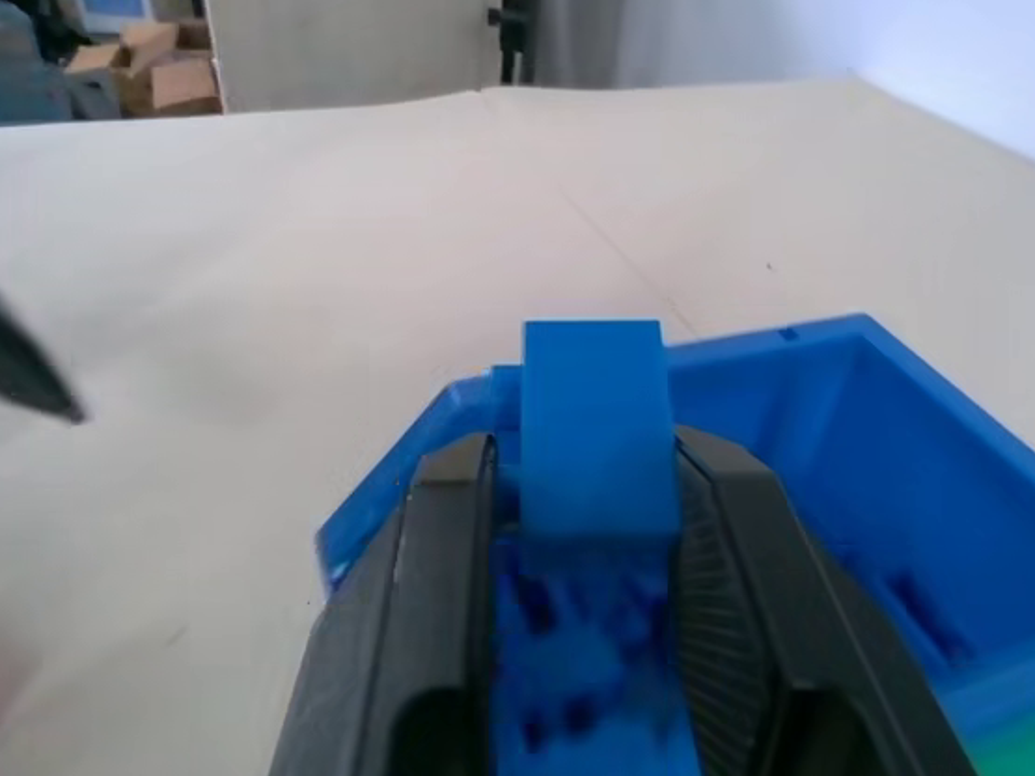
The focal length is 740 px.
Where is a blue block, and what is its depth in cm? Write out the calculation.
Location: (595, 429)
Opposite edges: (520, 432), (671, 429)
Span in the image = √((671 − 520)² + (432 − 429)²) = 151 px
True span ≈ 1.8 cm
Depth = focal length × true span ÷ span in the image = 740 × 1.8 ÷ 151 = 8.8 cm
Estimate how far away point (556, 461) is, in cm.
8.8
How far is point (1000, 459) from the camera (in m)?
0.191
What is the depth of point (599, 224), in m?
0.456
